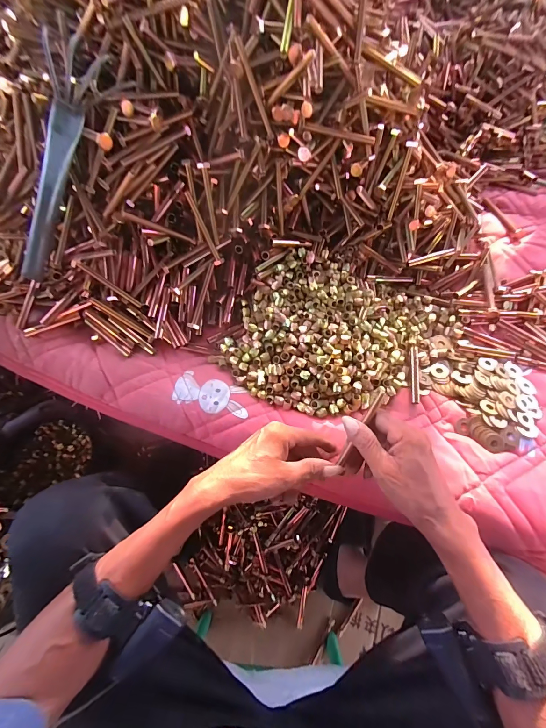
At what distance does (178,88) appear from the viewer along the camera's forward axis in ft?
1.45

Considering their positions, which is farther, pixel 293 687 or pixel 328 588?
pixel 328 588

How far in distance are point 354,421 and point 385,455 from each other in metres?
0.04

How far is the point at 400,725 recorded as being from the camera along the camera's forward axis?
338 mm

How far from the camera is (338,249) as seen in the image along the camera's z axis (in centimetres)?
53.1

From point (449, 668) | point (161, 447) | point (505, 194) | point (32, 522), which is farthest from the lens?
point (161, 447)

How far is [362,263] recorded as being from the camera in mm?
525

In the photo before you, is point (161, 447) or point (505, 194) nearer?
point (505, 194)

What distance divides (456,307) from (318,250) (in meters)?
0.24

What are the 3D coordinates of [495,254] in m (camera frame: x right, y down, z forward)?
(0.399, -0.197, 0.560)

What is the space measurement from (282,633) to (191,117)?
3.225 feet

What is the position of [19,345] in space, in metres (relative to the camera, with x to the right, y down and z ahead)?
(-0.387, -0.028, 0.477)

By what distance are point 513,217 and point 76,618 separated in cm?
89.0

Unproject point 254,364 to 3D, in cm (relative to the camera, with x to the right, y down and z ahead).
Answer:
(-2.6, 0.0, 44.4)

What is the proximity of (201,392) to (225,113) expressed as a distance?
0.39m

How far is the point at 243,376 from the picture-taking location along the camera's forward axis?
448 mm

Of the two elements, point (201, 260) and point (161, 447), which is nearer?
point (201, 260)

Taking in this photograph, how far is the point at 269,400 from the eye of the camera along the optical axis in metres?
0.43

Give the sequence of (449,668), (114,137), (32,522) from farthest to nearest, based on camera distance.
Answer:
(114,137), (32,522), (449,668)

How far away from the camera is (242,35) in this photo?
0.41 m

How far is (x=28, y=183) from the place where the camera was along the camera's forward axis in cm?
45.5

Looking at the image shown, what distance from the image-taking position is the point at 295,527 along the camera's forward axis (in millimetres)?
697

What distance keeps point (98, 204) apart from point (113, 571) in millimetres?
466
